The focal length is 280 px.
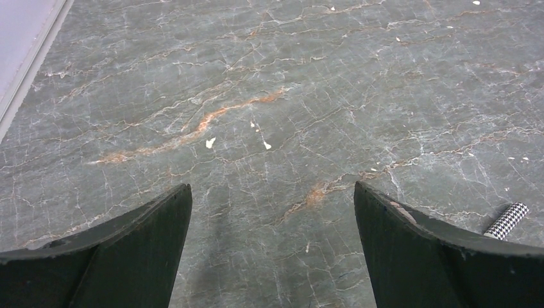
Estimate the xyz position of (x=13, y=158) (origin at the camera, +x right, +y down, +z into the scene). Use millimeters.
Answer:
(-220, 3, 230)

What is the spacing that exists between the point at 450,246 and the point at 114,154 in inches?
9.43

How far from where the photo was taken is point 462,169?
0.212 meters

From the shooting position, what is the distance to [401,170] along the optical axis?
0.213 metres

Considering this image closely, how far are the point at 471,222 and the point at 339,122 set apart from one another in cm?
12.0

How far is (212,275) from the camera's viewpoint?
0.183 meters

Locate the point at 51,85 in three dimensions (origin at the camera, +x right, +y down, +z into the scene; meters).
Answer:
(-0.219, -0.068, 0.267)

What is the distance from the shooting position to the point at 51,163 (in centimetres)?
22.6

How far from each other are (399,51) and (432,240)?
0.246 metres

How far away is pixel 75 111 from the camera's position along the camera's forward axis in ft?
0.821

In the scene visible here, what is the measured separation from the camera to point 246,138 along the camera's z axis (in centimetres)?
23.1

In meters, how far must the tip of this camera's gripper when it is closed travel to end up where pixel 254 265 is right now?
0.067

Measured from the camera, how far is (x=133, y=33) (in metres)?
0.298

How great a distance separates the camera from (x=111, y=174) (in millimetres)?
219

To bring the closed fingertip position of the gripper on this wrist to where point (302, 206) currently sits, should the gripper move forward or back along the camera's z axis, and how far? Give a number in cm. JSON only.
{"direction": "forward", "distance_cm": 5.3}

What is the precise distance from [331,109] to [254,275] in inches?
5.79

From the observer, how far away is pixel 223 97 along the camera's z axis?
0.252 metres

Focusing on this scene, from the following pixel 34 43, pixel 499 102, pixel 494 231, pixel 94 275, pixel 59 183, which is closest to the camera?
pixel 94 275

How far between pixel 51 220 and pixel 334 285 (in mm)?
209

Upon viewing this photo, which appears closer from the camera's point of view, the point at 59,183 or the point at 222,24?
the point at 59,183

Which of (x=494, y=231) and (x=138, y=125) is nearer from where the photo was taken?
(x=494, y=231)

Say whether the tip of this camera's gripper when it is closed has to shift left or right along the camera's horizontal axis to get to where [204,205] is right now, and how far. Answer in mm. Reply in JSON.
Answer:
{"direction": "left", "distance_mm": 51}

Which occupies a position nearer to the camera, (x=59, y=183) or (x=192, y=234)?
(x=192, y=234)

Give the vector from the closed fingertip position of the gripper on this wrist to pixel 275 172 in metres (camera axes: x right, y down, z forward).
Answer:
(0.001, -0.005, 0.066)

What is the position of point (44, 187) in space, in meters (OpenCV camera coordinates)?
(-0.183, 0.026, 0.216)

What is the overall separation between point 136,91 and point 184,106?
5.2 cm

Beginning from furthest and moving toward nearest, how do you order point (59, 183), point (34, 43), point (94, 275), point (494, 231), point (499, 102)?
point (34, 43)
point (499, 102)
point (59, 183)
point (494, 231)
point (94, 275)
